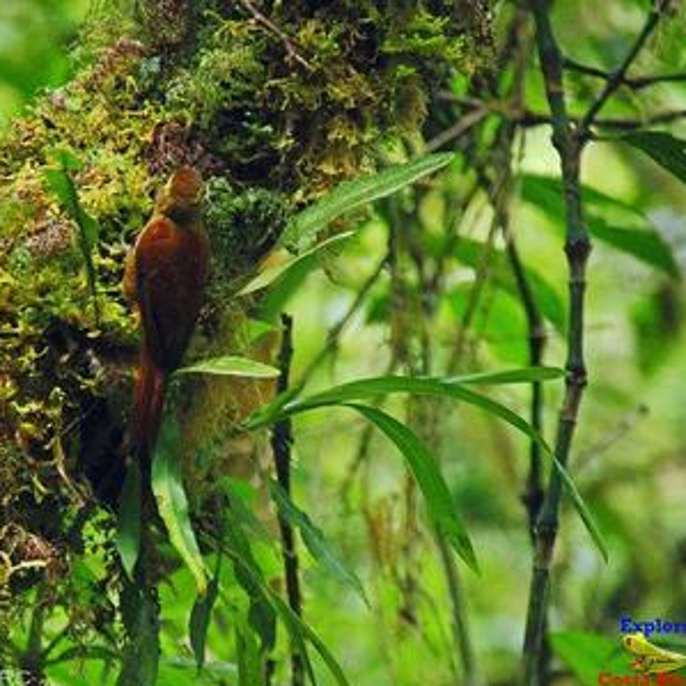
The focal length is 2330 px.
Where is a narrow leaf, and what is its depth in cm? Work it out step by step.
Location: (430, 391)
Endpoints: (260, 409), (586, 505)
Size in pixels = √((586 - 260)² + (505 - 409)²) = 340 px
Actual size ≈ 17.1 cm
Distance from the camera = focal length · actual size / size in pixels = 2330 · 17.1 / 340 = 117.2 cm
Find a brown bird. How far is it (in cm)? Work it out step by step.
Location: (166, 297)
Endpoints: (143, 466), (184, 168)
Size in pixels = √((184 - 143)² + (466 - 168)²) = 301 px
Actual size ≈ 14.6 cm
Distance from the camera = focal length · actual size / size in pixels = 2330 · 14.6 / 301 = 113.0 cm
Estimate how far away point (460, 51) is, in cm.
121.1
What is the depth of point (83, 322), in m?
1.144
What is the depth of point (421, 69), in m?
1.215
